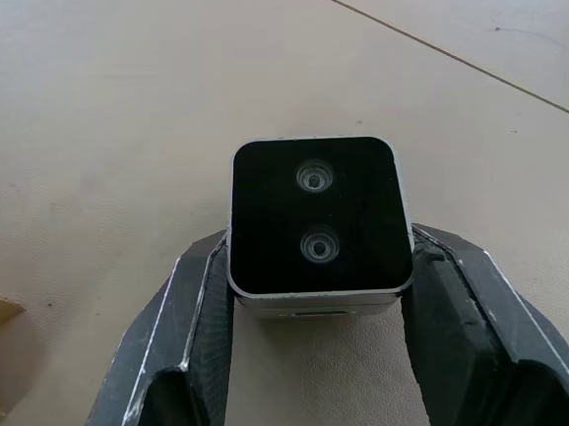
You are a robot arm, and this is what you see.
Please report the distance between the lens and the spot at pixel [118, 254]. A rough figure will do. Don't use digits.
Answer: eleven centimetres
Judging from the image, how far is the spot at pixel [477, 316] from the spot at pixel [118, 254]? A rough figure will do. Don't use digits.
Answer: nine centimetres
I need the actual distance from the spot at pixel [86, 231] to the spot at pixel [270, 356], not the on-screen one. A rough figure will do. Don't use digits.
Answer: seven centimetres
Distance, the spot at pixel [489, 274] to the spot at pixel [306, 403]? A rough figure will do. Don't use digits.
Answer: five centimetres
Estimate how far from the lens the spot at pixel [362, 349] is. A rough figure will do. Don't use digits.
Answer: ten centimetres
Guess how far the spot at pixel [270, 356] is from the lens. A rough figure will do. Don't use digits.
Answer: ten centimetres
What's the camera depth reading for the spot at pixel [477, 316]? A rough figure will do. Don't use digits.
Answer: six centimetres
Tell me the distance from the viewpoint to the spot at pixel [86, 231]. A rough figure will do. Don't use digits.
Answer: twelve centimetres
